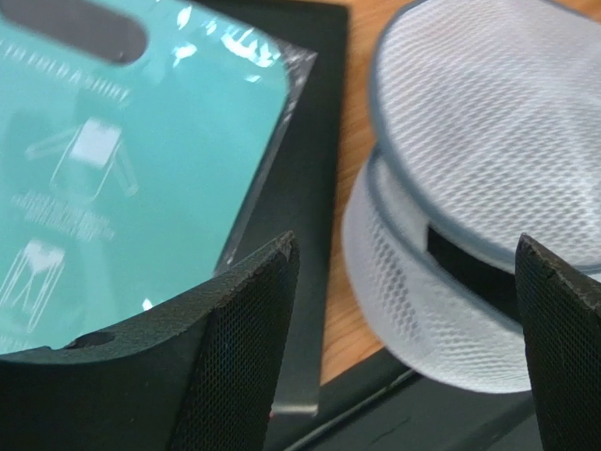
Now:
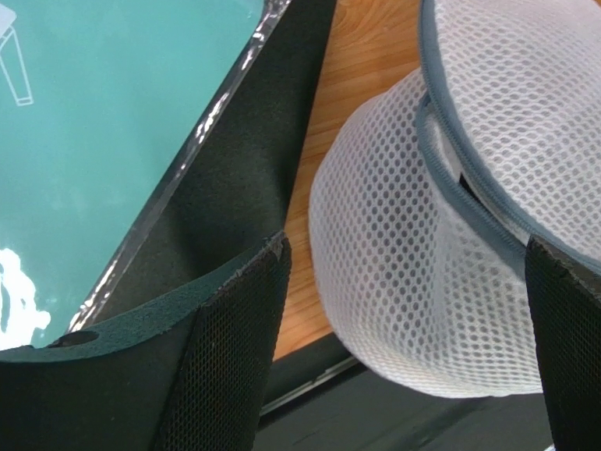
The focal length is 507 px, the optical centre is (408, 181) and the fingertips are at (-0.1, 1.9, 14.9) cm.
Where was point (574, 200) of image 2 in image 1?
[518, 206]
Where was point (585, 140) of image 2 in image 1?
[520, 150]
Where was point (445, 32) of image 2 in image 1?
[389, 84]
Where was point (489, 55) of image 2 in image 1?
[430, 93]
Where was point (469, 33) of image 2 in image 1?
[412, 79]
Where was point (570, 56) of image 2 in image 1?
[508, 75]
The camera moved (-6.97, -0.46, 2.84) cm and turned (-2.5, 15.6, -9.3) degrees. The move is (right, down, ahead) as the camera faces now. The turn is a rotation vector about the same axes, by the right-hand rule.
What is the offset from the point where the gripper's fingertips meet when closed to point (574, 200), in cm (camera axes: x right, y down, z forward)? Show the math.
In image 1: (518, 206)
Lens distortion: small
Corrected for the turn = (518, 206) rotated by (2.5, -15.6, 9.3) degrees = (375, 190)
Parallax in x = 375 − 574 = -199 px
Pixels from centre = 375 − 408 = -33 px
Depth = (focal length × move right − pixels from centre × move ahead) / parallax = (507 × (-6.97) − (-33) × 2.84) / (-199) = (-3533.79 − (-93.72)) / (-199) = -3440.07 / (-199) = 17.3 cm
Right of the camera = (x − centre x) × depth / focal length = (574 − 408) × 17.3 / 507 = 5.7 cm
Down from the camera = (y − centre y) × depth / focal length = (200 − 181) × 17.3 / 507 = 0.6 cm
Offset = (right, down, depth) − fingertips = (5.7, 0.6, 17.3) − (-0.1, 1.9, 14.9) = (5.8, -1.3, 2.4) cm
Between the fingers? no
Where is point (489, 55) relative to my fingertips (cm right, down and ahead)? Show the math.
In image 1: (430, 93)
Lens distortion: small
Corrected for the turn = (430, 93) rotated by (2.5, -15.6, 9.3) degrees = (307, 61)
Parallax in x = 307 − 489 = -182 px
Pixels from centre = 307 − 408 = -101 px
Depth = (focal length × move right − pixels from centre × move ahead) / parallax = (507 × (-6.97) − (-101) × 2.84) / (-182) = (-3533.79 − (-286.84)) / (-182) = -3246.95 / (-182) = 17.8 cm
Right of the camera = (x − centre x) × depth / focal length = (489 − 408) × 17.8 / 507 = 2.8 cm
Down from the camera = (y − centre y) × depth / focal length = (55 − 181) × 17.8 / 507 = -4.4 cm
Offset = (right, down, depth) − fingertips = (2.8, -4.4, 17.8) − (-0.1, 1.9, 14.9) = (2.9, -6.3, 2.9) cm
Between the fingers? no
